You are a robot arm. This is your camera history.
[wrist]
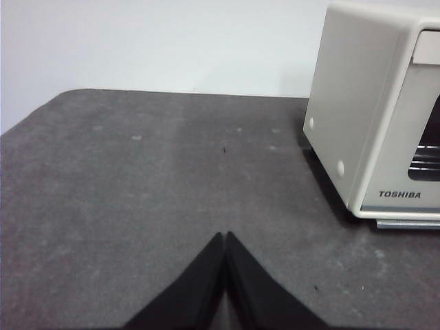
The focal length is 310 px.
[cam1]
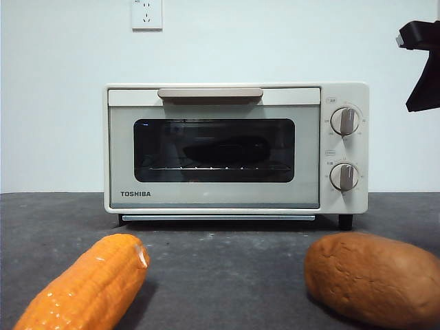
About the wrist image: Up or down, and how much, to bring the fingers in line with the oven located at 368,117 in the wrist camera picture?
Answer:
up by 1.3 cm
